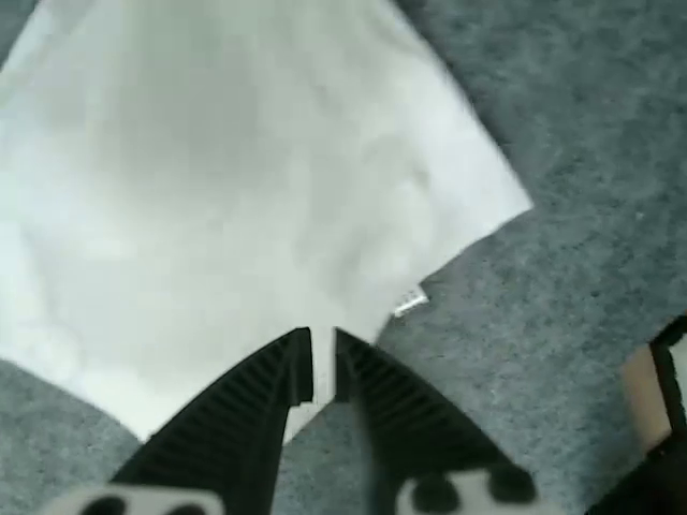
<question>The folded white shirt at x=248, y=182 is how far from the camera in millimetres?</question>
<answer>about 172 millimetres</answer>
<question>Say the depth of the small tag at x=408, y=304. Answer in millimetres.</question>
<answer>about 192 millimetres</answer>
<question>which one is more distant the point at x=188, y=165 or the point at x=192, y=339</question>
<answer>the point at x=192, y=339</answer>
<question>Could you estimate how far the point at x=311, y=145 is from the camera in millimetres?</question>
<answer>about 167 millimetres</answer>
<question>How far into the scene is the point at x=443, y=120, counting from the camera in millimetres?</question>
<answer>about 164 millimetres</answer>
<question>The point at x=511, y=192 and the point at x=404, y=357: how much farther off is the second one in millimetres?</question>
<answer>about 29 millimetres</answer>
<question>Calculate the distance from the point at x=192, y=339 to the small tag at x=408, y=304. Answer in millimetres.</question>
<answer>about 88 millimetres</answer>
